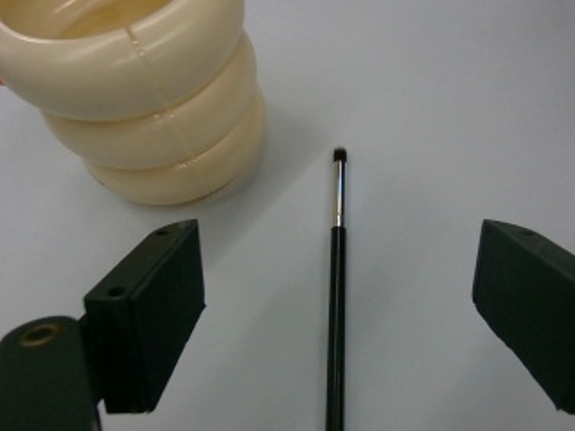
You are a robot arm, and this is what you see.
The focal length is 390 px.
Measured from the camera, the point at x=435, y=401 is 16 centimeters away.
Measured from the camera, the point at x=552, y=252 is 8 centimeters away.
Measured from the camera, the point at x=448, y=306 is 18 centimeters away.
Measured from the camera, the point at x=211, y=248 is 20 centimeters away.
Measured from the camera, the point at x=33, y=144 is 25 centimeters away.
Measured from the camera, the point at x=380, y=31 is 27 centimeters away.
